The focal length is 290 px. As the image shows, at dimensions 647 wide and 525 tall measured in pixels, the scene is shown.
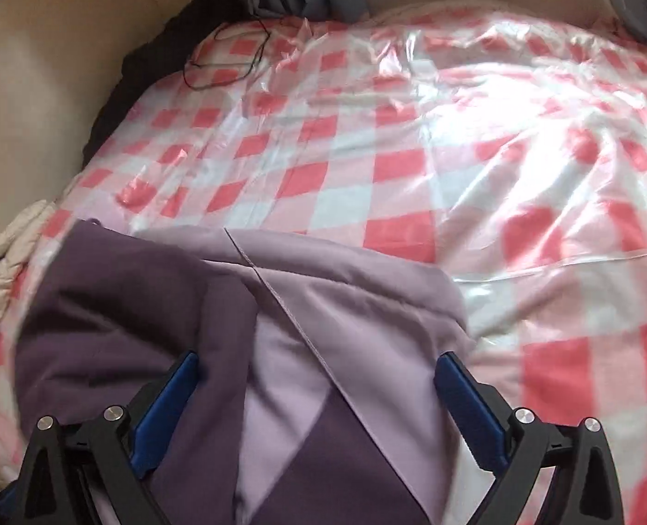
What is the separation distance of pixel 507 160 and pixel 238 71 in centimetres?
57.4

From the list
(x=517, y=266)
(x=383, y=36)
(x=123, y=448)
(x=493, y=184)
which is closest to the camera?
(x=123, y=448)

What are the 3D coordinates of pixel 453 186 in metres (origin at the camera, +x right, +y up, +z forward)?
(0.122, 0.073, 0.244)

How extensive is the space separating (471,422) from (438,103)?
39.3cm

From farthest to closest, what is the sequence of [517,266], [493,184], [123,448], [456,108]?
[456,108] → [493,184] → [517,266] → [123,448]

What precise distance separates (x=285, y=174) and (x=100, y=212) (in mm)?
302

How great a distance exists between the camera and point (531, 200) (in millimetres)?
201

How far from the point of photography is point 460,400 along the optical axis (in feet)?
0.269

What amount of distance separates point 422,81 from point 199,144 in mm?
407

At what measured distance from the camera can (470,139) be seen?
0.272 meters

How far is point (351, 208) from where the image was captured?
10.88 inches

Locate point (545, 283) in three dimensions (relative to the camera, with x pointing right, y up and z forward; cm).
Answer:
(16.1, -1.3, 16.2)

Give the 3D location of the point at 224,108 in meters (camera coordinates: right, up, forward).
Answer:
(-0.205, 0.325, 0.512)

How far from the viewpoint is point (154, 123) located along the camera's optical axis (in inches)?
19.96

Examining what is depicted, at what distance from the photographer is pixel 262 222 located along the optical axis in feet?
1.007

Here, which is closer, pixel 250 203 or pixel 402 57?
pixel 250 203

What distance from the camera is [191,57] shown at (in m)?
0.546

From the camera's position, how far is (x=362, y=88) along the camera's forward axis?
41.3 centimetres

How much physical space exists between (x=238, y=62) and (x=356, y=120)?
0.386m

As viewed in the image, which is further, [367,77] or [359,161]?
[367,77]

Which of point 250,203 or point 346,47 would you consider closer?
point 250,203

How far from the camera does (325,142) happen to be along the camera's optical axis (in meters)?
0.364

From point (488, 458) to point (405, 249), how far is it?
17.8 centimetres
